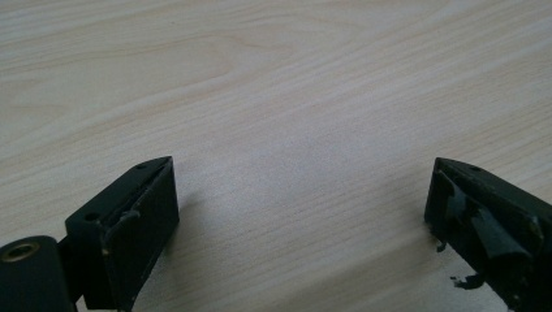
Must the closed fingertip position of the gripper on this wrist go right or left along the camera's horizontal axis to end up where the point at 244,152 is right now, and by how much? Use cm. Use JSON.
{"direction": "left", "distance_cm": 2.2}

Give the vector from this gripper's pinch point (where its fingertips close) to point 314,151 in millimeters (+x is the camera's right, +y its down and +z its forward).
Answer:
(6, -9, 0)

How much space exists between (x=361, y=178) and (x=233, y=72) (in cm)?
7.5

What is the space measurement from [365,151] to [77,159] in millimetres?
116

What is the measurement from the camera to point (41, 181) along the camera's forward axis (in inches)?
4.31

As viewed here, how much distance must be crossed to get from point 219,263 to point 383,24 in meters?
0.138

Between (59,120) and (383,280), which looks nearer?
(383,280)

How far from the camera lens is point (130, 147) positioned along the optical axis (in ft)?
0.379

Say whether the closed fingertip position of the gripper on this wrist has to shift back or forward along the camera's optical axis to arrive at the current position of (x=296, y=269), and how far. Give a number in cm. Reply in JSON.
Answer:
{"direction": "back", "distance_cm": 1.9}

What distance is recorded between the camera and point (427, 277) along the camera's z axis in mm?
93

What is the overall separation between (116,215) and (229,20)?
121mm

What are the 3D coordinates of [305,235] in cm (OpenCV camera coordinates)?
(1.0, 2.8, 9.9)

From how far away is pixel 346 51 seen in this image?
0.137 metres

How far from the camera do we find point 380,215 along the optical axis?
102mm

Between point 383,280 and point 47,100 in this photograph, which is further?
point 47,100

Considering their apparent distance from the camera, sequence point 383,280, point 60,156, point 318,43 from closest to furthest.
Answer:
point 383,280 → point 60,156 → point 318,43

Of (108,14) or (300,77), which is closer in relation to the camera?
(300,77)

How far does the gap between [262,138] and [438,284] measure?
8.0 centimetres

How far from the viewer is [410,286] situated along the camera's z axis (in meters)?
0.092

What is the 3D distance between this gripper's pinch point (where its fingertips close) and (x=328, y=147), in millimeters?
16

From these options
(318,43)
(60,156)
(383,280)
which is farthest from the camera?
(318,43)

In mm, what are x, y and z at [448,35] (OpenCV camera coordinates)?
(87, -61, 141)

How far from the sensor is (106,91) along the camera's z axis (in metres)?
0.128

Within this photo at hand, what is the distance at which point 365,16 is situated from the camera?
0.148m

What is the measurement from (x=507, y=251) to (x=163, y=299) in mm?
95

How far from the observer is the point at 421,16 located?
0.148m

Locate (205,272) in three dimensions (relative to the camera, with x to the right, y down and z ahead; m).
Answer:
(-0.024, 0.039, 0.094)
